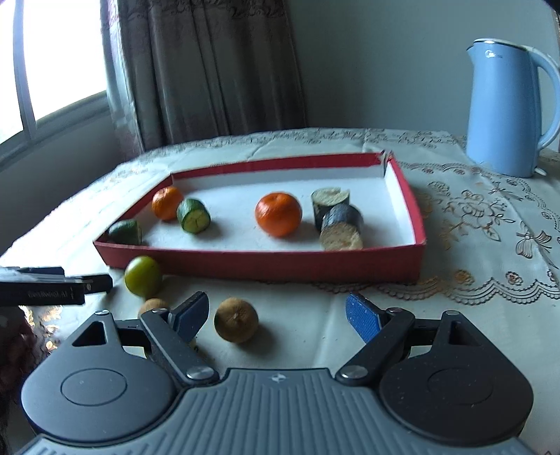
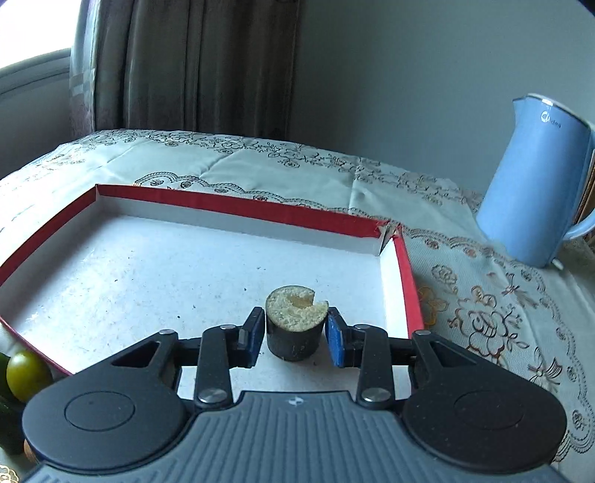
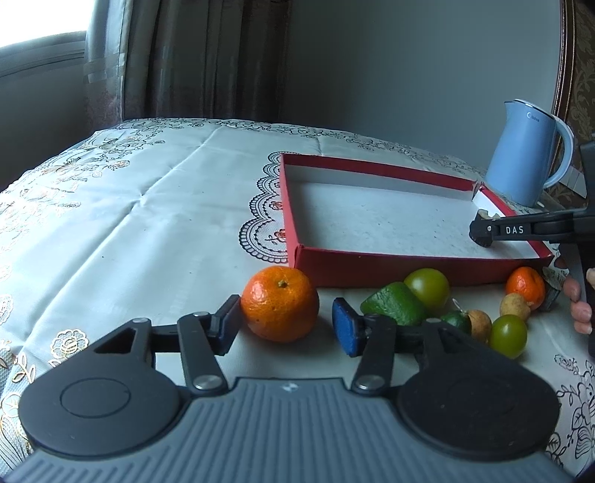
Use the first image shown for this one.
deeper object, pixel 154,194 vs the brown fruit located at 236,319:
pixel 154,194
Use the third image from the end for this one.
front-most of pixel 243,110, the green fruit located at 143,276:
the green fruit located at 143,276
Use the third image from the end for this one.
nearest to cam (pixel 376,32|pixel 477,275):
pixel 477,275
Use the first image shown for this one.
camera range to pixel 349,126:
1.134m
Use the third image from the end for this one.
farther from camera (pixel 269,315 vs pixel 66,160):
pixel 66,160
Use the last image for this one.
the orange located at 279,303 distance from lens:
0.131m
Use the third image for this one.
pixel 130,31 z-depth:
0.466m
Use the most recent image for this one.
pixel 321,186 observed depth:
0.326m
